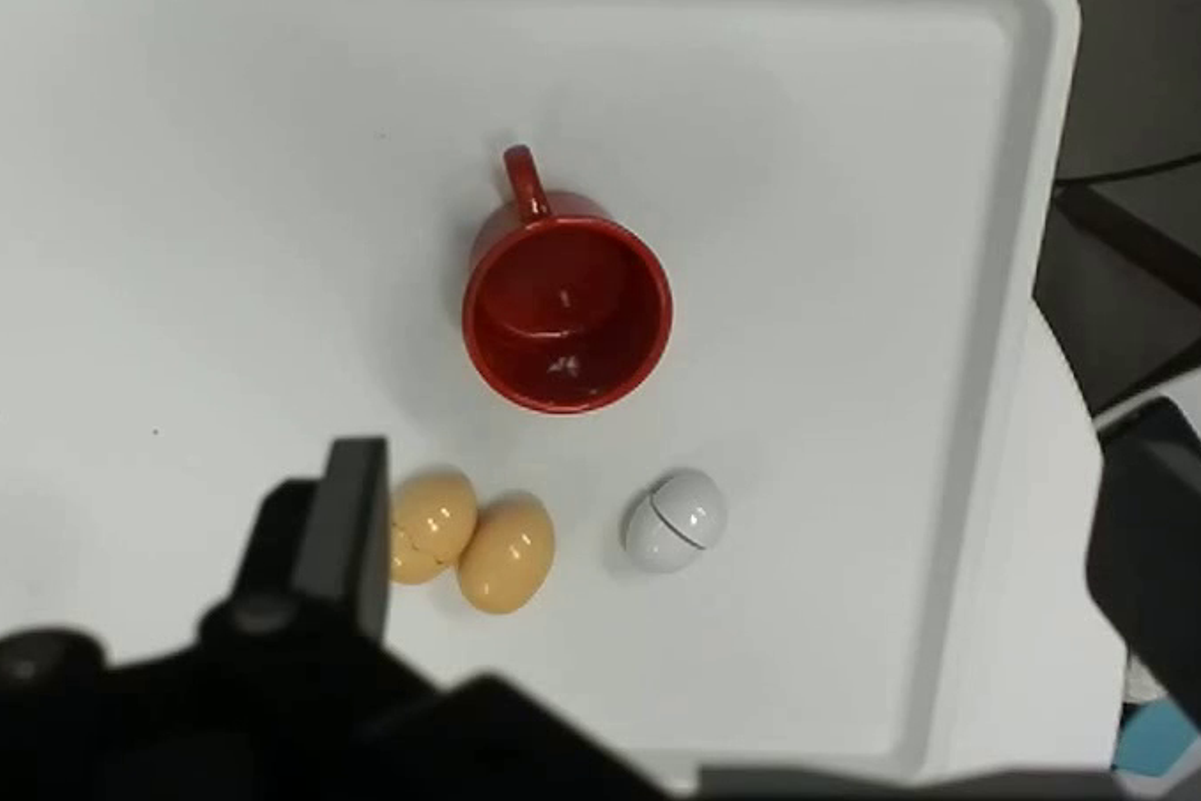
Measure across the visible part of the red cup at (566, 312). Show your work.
True size ≈ 9.9 cm
Opposite edges: (475, 240), (645, 376)
Size in pixels = √((645 − 475)² + (376 − 240)²) = 218 px
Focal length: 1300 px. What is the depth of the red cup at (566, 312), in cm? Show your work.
Depth = focal length × true size ÷ size in pixels = 1300 × 9.9 ÷ 218 = 59.0 cm
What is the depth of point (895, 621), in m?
0.71
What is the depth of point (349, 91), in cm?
61.2
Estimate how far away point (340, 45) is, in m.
0.61
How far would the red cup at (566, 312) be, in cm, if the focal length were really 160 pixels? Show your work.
Depth = focal length × true size ÷ size in pixels = 160 × 9.9 ÷ 218 = 7.3 cm
